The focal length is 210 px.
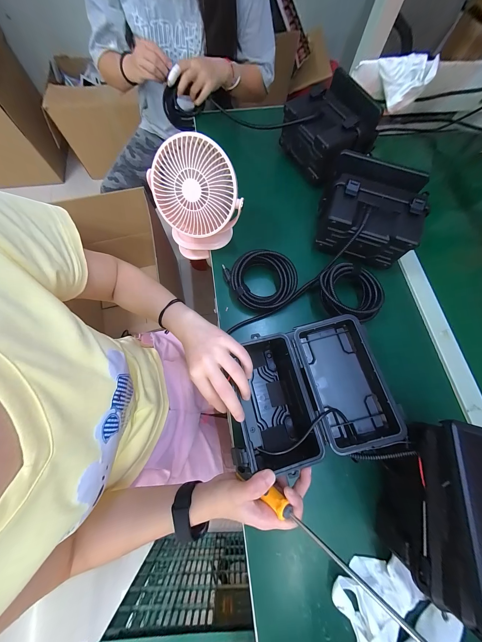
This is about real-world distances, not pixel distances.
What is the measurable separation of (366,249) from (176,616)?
3.241 ft

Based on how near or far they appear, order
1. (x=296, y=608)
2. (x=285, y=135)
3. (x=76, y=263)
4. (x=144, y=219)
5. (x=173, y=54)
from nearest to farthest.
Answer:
(x=76, y=263) → (x=296, y=608) → (x=285, y=135) → (x=173, y=54) → (x=144, y=219)

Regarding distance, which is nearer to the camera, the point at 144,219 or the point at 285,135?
the point at 285,135

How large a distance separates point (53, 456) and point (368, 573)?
424 millimetres

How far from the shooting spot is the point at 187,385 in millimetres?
470

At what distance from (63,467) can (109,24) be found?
1.02 meters

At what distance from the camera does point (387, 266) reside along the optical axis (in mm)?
423

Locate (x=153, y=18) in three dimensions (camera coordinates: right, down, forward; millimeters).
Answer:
(-223, -778, 547)

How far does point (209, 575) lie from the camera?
669mm

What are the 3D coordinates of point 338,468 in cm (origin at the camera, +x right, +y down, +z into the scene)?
(15.6, 23.4, 33.3)

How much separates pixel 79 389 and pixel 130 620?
2.530 ft

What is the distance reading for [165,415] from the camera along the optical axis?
0.41m

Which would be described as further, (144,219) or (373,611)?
(144,219)

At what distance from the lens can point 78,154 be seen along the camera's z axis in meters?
1.33

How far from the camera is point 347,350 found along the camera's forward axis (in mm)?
336

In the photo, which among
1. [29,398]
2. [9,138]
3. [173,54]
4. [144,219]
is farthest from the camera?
[9,138]

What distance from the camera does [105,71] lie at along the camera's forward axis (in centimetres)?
62.4

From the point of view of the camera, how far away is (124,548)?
0.29 m

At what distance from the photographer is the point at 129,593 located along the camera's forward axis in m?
0.60

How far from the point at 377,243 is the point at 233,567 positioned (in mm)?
1042

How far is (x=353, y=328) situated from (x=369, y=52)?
65.0cm

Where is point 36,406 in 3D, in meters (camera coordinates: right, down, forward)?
(-0.161, 0.068, 0.169)
